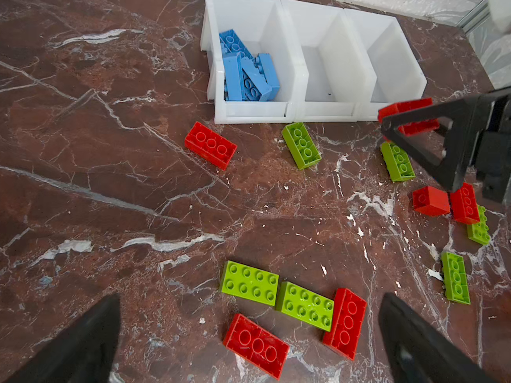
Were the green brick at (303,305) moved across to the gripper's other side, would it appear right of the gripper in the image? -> No.
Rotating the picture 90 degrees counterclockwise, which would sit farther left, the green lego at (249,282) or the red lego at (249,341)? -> The green lego.
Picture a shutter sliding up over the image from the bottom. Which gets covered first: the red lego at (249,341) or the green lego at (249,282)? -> The red lego.
